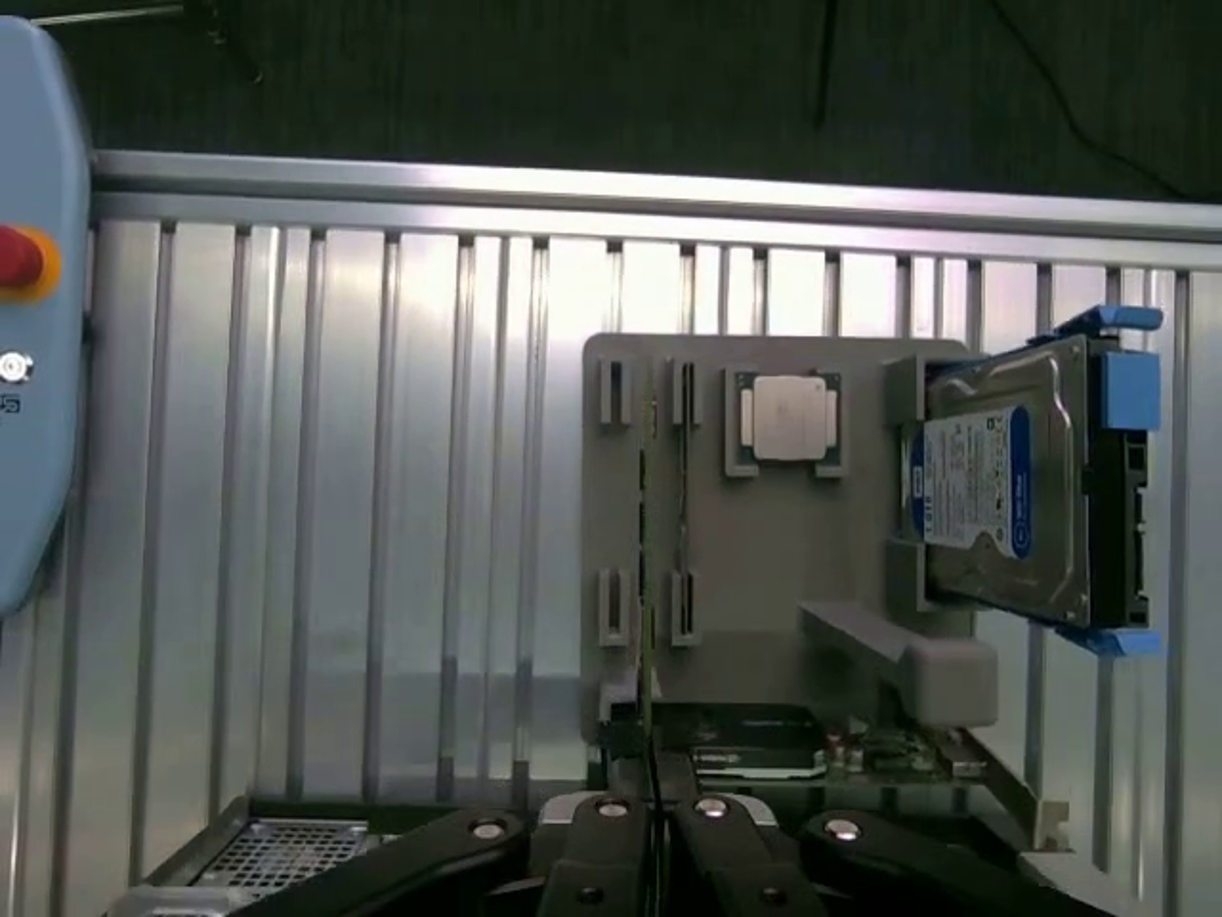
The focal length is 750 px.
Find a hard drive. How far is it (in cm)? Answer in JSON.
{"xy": [1024, 459], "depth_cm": 28.7}
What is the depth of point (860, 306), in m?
0.409
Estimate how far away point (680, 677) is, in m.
0.391
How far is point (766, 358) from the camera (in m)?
0.400
